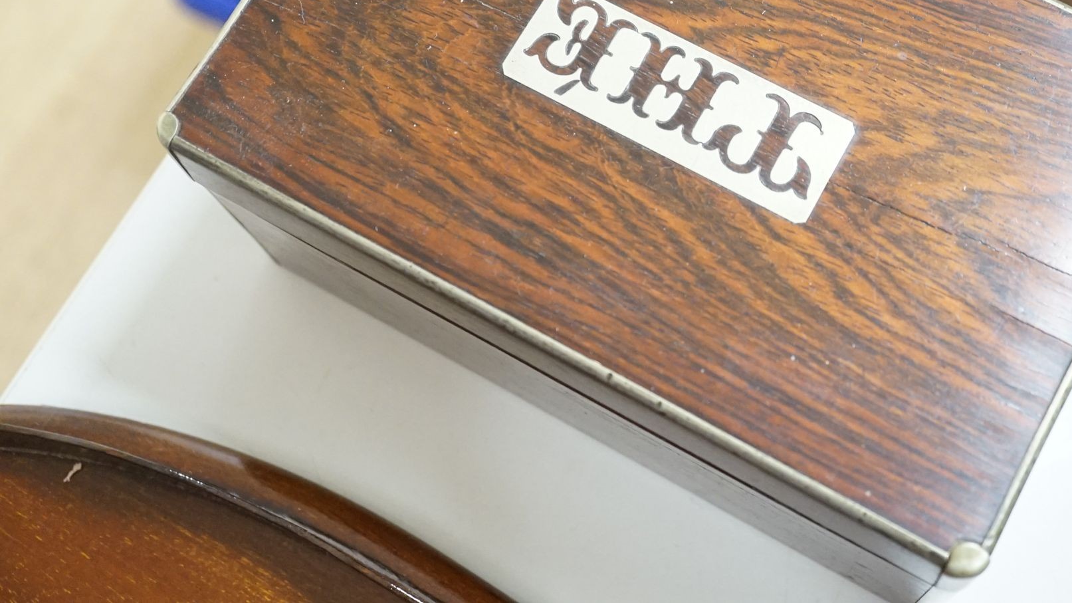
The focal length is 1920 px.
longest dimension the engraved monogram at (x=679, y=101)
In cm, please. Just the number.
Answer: 8.3
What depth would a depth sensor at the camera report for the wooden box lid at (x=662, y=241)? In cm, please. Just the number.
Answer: 46.3
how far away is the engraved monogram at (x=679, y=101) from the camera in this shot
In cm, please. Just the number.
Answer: 47.2
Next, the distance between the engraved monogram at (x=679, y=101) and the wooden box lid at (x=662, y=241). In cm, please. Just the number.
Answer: 3.5
